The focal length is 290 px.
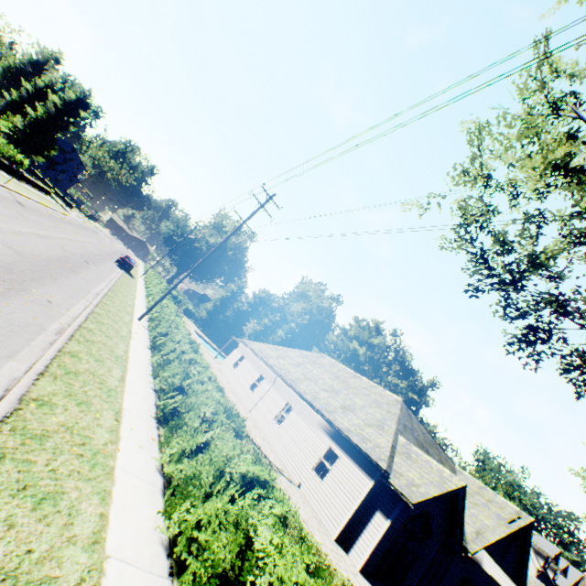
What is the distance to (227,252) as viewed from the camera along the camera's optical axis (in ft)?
233

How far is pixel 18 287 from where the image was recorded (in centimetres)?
867

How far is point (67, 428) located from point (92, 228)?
59.0m

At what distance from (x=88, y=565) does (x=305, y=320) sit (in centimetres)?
5860

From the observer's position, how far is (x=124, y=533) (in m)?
4.30

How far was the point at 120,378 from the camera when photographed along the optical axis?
28.2 feet

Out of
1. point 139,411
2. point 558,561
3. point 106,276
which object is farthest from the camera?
point 558,561

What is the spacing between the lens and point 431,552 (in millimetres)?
13344

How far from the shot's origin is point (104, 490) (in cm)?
466

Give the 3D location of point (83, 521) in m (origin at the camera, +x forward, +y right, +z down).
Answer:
(3.94, -2.81, 3.07)

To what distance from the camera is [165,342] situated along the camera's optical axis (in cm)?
1294

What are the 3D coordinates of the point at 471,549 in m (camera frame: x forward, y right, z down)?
(16.53, 10.05, 14.49)

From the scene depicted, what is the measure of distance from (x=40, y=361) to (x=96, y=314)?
20.7ft

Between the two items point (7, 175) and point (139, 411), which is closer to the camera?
point (139, 411)

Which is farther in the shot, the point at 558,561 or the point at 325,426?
the point at 558,561

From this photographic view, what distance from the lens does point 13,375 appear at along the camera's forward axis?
17.7 feet

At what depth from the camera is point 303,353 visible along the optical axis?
93.2ft

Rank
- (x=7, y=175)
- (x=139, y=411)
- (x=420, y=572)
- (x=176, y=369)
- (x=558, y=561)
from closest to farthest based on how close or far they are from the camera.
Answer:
(x=139, y=411)
(x=176, y=369)
(x=420, y=572)
(x=7, y=175)
(x=558, y=561)

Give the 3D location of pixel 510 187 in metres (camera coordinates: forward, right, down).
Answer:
(11.69, 8.67, -4.22)

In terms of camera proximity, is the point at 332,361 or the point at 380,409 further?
the point at 332,361

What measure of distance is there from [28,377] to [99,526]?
3134 millimetres

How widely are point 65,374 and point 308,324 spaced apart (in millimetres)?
67528

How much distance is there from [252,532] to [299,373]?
1909 cm
